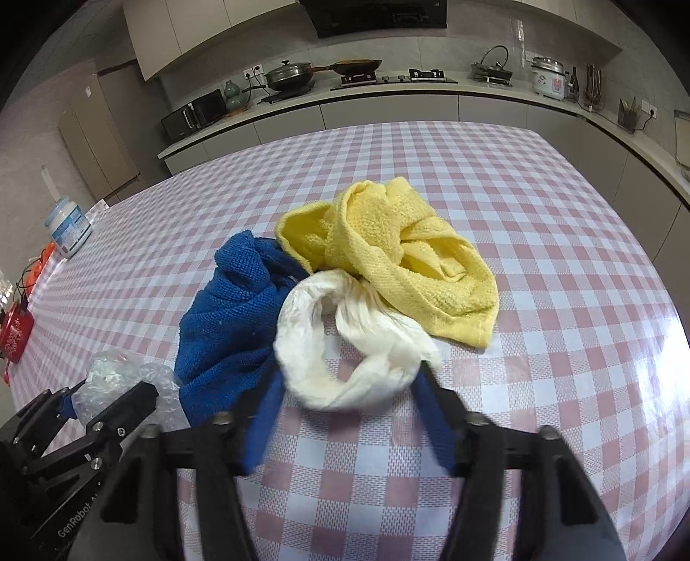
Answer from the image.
Prompt: Which is further off, the point at (426, 80) or the yellow towel at pixel (388, 242)?
Response: The point at (426, 80)

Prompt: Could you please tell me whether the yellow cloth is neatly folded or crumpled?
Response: The yellow cloth is crumpled.

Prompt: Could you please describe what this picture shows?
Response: The picture shows a kitchen with a table covered in a checked cloth, where black gripper jaws with blue tips are at a twisted white piece of material beside rumpled blue and yellow cloths, with a stove and cookware on the counter behind.

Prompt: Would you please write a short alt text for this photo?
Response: A gripper reaches toward a bundle of blue, yellow and white cloth-like items on a checked tablecloth in a kitchen.

Prompt: Not the pixel distance, the real one: how far is the blue towel at pixel (233, 311) from the point at (183, 127)? Round it.
Response: 85 inches

